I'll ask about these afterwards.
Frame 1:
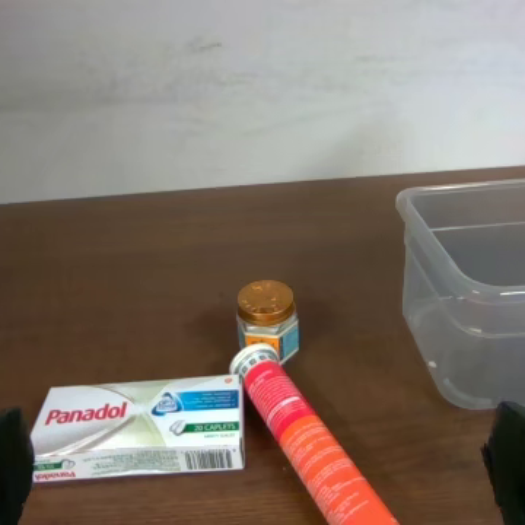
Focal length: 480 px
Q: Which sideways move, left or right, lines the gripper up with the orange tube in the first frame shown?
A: right
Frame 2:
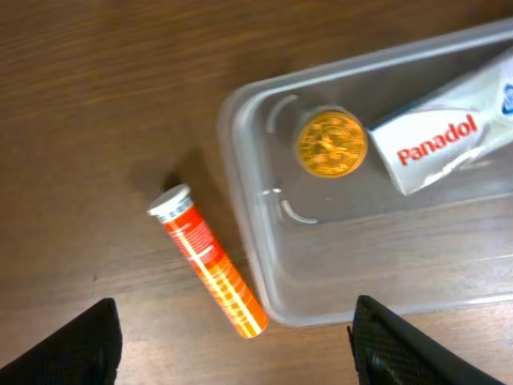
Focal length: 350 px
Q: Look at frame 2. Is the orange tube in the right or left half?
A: left
